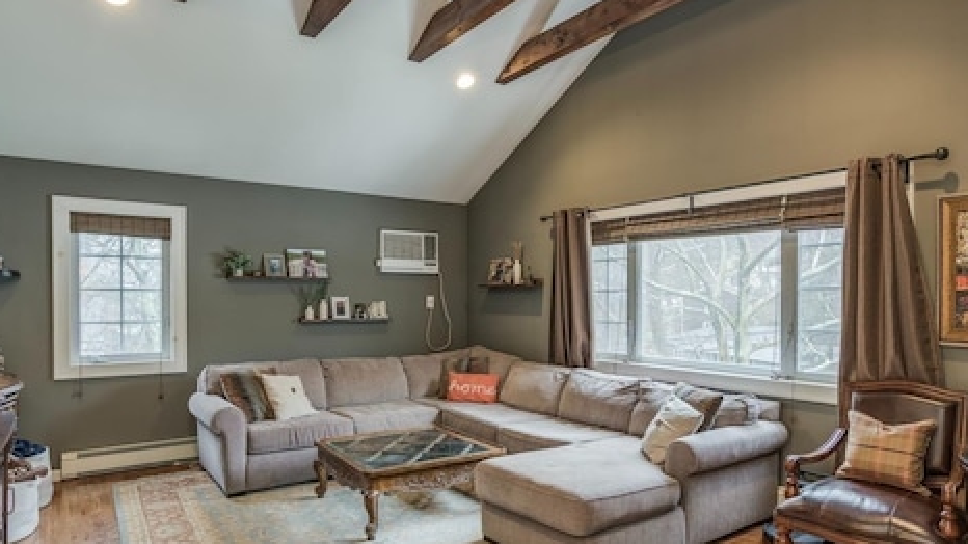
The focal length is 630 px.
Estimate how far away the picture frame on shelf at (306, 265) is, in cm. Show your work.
Opposite edges: (285, 263), (327, 263)
Physical size: about 36.7 cm
Apparent size = 327 - 285 = 42 px
Depth = focal length * physical size / apparent size = 630 * 36.7 / 42 = 550.5 cm
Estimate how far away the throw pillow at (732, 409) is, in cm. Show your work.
Opposite edges: (714, 417), (758, 410)
Physical size: about 26.1 cm
Apparent size = sqrt((758 - 714)^2 + (417 - 410)^2) = 45 px
Depth = focal length * physical size / apparent size = 630 * 26.1 / 45 = 365.4 cm
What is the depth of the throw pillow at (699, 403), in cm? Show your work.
Opposite edges: (676, 395), (723, 395)
Physical size: about 28.0 cm
Apparent size = 723 - 676 = 47 px
Depth = focal length * physical size / apparent size = 630 * 28.0 / 47 = 375.3 cm
